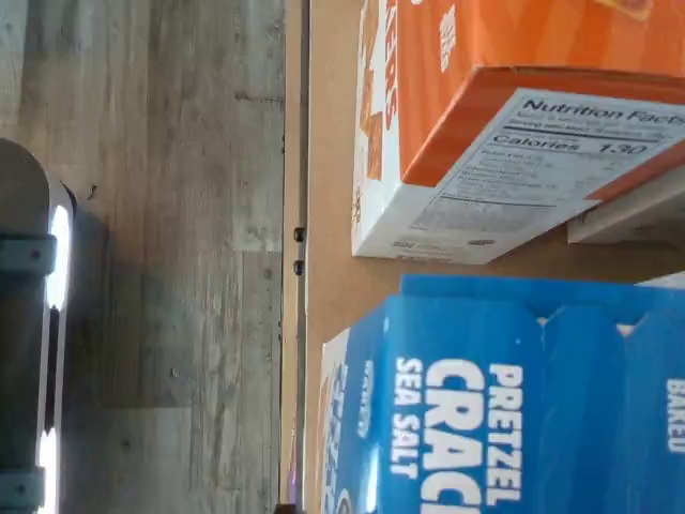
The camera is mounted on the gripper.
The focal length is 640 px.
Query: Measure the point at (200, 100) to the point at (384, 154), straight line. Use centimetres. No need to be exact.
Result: I'd say 92 cm.
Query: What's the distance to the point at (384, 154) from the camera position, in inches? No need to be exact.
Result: Depth: 9 in.
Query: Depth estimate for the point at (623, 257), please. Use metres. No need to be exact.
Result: Somewhere near 0.35 m.
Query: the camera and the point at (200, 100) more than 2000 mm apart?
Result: No.
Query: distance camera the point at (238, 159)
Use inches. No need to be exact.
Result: Roughly 43 in from the viewpoint.
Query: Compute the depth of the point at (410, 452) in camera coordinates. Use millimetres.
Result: Its depth is about 118 mm.
